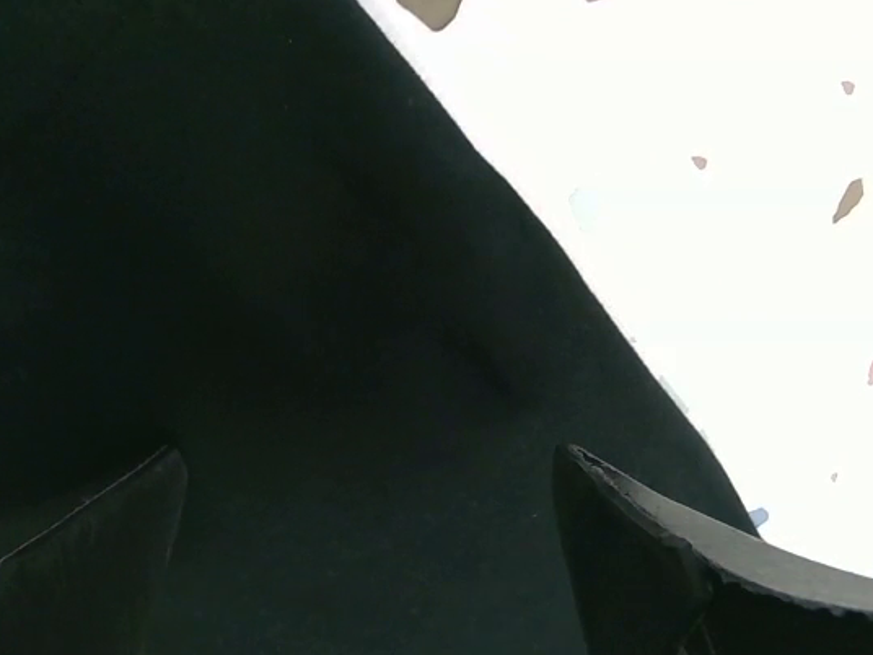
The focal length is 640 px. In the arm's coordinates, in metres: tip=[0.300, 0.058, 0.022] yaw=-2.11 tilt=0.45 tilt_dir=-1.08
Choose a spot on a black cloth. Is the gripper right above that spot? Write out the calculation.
Black cloth: pixel (178, 212)
Where the gripper would land: (356, 435)
Error right in the picture: about -0.035 m
Error up in the picture: about 0.056 m
Picture right, in the arm's axes = (cos(yaw), sin(yaw)) = (cos(-2.11), sin(-2.11)) = (-0.513, -0.858)
Picture up, in the arm's axes = (-sin(yaw), cos(yaw)) = (0.858, -0.513)
Move = error right * picture right + error up * picture up = -0.035 * (-0.513, -0.858) + 0.056 * (0.858, -0.513) = (0.066, 0.001) m
Target = tip + move = (0.300, 0.058) + (0.066, 0.001) = (0.366, 0.059) m
Length of the move = sqrt(0.066^2 + 0.001^2) = 0.066 m
Lined up (within 0.02 m)? 0.066 >= 0.02, so no
